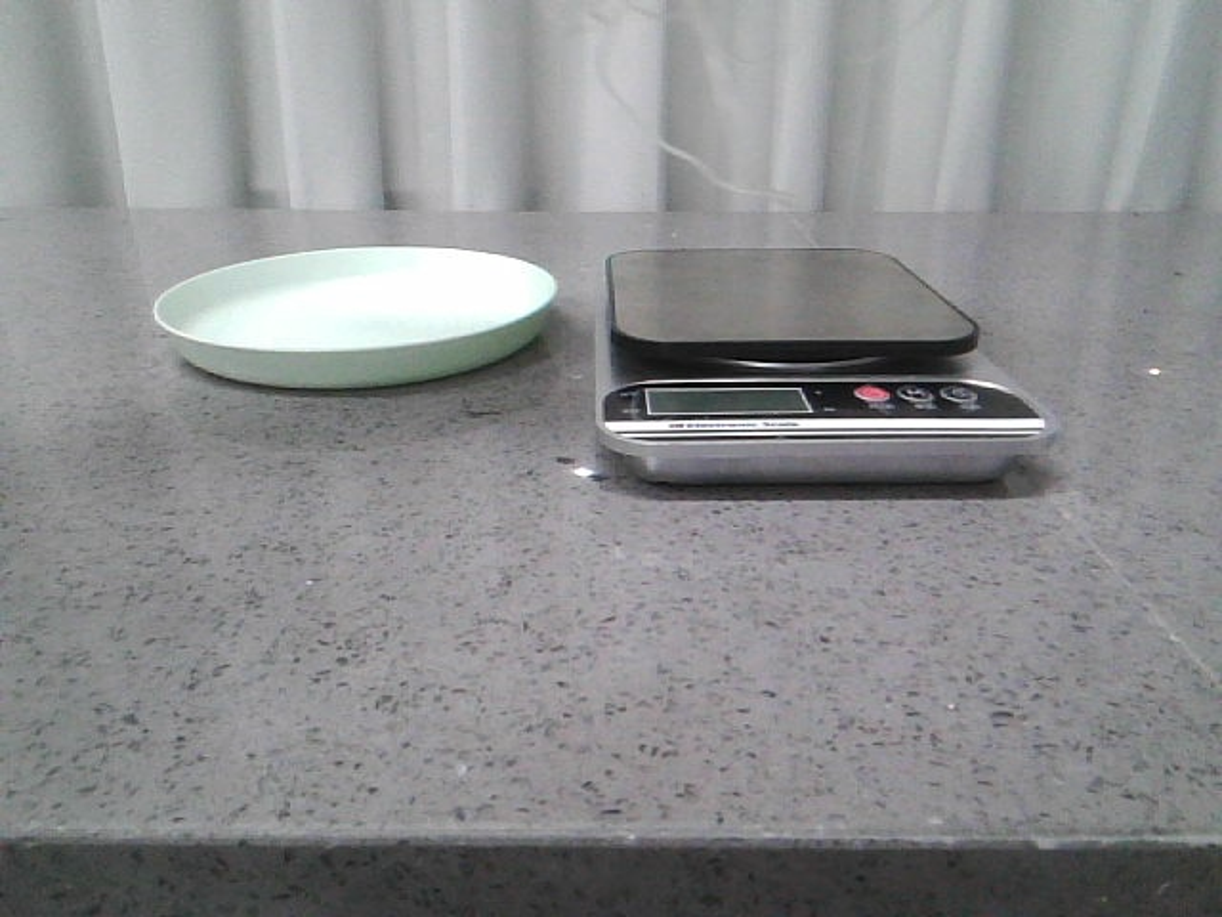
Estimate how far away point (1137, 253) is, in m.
0.776
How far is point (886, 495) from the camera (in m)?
0.300
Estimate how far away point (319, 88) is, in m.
0.730
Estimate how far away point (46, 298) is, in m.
0.811
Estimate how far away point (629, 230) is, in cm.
76.8
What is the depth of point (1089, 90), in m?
0.786
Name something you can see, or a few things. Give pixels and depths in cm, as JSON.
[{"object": "black silver kitchen scale", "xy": [762, 388], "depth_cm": 32.6}, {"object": "white pleated curtain", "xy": [617, 106], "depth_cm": 73.6}]
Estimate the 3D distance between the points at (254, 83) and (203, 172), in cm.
9.7
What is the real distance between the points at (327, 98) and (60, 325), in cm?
31.8
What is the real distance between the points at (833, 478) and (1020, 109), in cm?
64.5
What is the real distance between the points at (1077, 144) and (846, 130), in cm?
20.0
